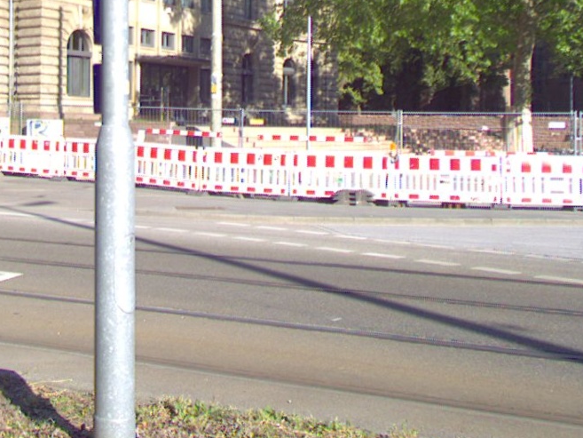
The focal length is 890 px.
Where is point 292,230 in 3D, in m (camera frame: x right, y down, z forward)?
(-0.02, 0.16, 14.19)

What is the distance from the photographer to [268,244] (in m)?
11.9

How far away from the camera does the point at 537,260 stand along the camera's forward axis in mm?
11267

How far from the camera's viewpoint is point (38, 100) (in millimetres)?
34278

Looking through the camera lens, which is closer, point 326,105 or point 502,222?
point 502,222

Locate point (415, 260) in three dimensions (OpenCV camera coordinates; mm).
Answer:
(1343, 434, 10674)

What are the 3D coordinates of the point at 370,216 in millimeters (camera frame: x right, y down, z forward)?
(1312, -73, 16169)

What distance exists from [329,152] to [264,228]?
1778 centimetres

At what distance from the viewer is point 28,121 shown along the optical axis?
95.8ft

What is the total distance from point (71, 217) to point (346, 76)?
57.0m

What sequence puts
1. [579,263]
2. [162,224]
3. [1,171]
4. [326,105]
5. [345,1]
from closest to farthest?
[579,263] → [162,224] → [1,171] → [345,1] → [326,105]

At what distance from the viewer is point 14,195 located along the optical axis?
62.4ft

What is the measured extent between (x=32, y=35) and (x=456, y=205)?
20.5 meters

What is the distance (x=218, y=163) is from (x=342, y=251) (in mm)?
9709

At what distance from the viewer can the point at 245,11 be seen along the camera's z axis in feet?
165

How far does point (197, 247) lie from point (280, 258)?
3.75 ft

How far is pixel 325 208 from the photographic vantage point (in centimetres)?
1855

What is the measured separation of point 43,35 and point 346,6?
480 inches

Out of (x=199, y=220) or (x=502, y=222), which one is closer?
(x=199, y=220)

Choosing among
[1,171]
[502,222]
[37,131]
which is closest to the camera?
[502,222]

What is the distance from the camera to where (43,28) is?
34.1 m

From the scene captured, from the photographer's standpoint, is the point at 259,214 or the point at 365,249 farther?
the point at 259,214

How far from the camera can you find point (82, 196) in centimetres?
1917
